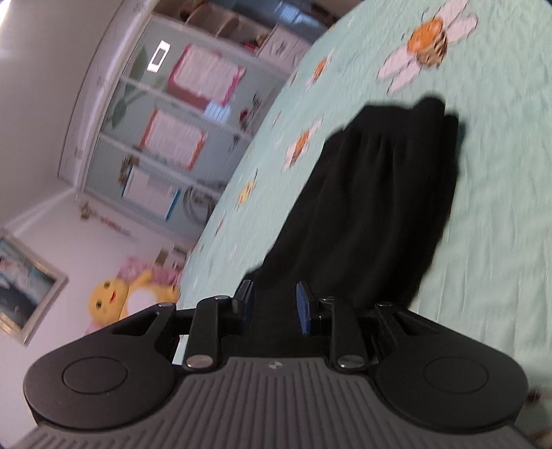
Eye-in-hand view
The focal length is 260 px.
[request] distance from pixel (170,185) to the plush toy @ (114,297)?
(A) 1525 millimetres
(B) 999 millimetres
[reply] (A) 1525 millimetres
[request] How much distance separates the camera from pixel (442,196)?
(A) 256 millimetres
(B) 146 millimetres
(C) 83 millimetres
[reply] (B) 146 millimetres
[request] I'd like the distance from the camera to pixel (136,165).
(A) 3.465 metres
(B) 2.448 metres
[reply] (B) 2.448 metres
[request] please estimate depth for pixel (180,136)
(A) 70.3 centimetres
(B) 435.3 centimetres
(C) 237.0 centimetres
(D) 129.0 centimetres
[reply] (C) 237.0 centimetres
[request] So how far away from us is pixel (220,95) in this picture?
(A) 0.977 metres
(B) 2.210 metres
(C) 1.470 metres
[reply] (B) 2.210 metres
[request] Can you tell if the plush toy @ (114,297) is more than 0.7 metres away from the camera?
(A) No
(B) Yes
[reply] (B) Yes
